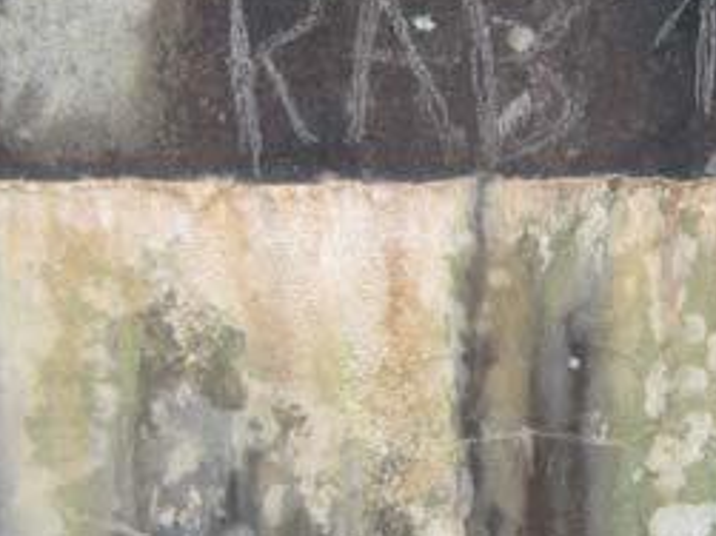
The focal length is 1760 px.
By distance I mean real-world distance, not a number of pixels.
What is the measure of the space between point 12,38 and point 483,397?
0.97 metres

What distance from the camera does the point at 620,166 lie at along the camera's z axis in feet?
9.67

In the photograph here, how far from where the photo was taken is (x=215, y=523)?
2963 millimetres

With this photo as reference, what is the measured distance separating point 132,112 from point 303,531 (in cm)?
75

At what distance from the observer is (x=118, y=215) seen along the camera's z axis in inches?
116

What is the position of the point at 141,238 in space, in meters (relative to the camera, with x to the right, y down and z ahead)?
(-0.35, -0.05, 2.94)

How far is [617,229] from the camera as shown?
2932 mm

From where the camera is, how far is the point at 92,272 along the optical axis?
2.94 metres

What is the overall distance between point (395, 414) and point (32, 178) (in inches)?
28.0

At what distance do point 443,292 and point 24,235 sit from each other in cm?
69

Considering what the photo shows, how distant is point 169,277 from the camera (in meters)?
2.94

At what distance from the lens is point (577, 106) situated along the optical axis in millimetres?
2947

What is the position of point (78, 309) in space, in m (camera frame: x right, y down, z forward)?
(-0.45, 0.07, 2.94)

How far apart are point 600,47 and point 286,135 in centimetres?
55

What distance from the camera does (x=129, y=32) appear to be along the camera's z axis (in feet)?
9.63

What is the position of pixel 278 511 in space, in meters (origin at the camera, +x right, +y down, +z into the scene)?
(-0.13, 0.41, 2.96)

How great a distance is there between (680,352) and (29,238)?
3.58 ft

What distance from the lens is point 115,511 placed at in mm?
2973
